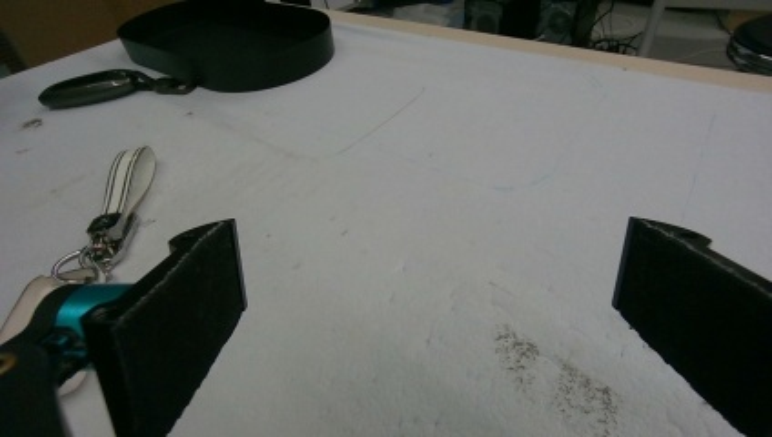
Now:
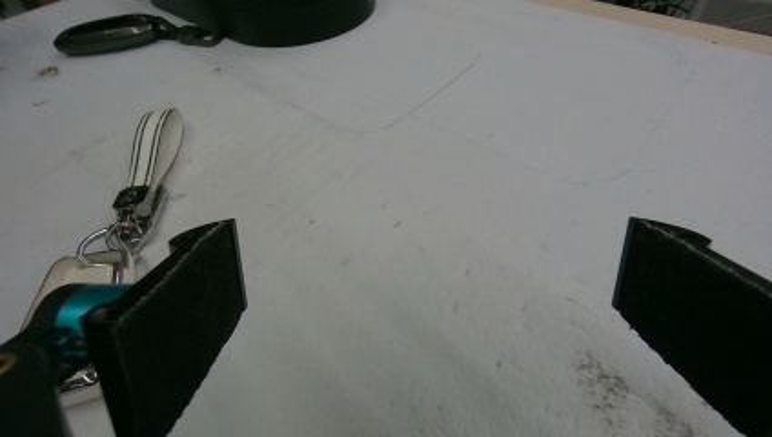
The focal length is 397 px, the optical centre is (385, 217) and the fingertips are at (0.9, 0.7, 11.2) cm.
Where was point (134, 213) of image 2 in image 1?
[107, 236]
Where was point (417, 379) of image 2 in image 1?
[356, 358]
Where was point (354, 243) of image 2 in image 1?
[305, 250]
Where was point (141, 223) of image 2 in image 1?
[112, 245]
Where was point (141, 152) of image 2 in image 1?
[114, 184]
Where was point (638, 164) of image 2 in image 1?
[557, 171]
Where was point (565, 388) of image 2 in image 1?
[484, 356]
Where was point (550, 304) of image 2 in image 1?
[475, 289]
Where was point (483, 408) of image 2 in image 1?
[412, 378]
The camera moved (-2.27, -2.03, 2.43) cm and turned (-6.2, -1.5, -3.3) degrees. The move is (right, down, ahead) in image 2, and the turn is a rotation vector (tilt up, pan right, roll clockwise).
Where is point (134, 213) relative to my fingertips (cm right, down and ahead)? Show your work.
Same point in image 1: (107, 236)
Lens distortion: small
Without the rotation = (107, 236) rotated by (6.2, 1.5, 3.3) degrees = (122, 178)
Parallax in y = 178 - 213 = -35 px
Pixels from centre = 178 - 217 = -39 px
Depth = (focal length · move down - pixels from centre · move ahead) / parallax = (397 · (-2.03) - (-39) · 2.43) / (-35) = (-805.91 - (-94.77)) / (-35) = -711.14 / (-35) = 20.3 cm
Right of the camera = (x - centre x) · depth / focal length = (134 - 385) · 20.3 / 397 = -12.8 cm
Down from the camera = (y - centre y) · depth / focal length = (213 - 217) · 20.3 / 397 = -0.2 cm
From the fingertips = (right, down, depth) - fingertips = (-12.8, -0.2, 20.3) - (0.9, 0.7, 11.2) = (-13.7, -0.9, 9.1) cm
Between the fingers? no
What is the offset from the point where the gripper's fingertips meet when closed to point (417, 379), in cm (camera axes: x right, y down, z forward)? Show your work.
Same point in image 1: (356, 358)
Lens distortion: small
Without the rotation = (356, 358) rotated by (6.2, 1.5, 3.3) degrees = (361, 310)
Parallax in y = 310 - 379 = -69 px
Pixels from centre = 310 - 217 = 93 px
Depth = (focal length · move down - pixels from centre · move ahead) / parallax = (397 · (-2.03) - 93 · 2.43) / (-69) = (-805.91 - 225.99) / (-69) = -1031.9 / (-69) = 15.0 cm
Right of the camera = (x - centre x) · depth / focal length = (417 - 385) · 15.0 / 397 = 1.2 cm
Down from the camera = (y - centre y) · depth / focal length = (379 - 217) · 15.0 / 397 = 6.1 cm
From the fingertips = (right, down, depth) - fingertips = (1.2, 6.1, 15.0) - (0.9, 0.7, 11.2) = (0.3, 5.4, 3.8) cm
Between the fingers? no
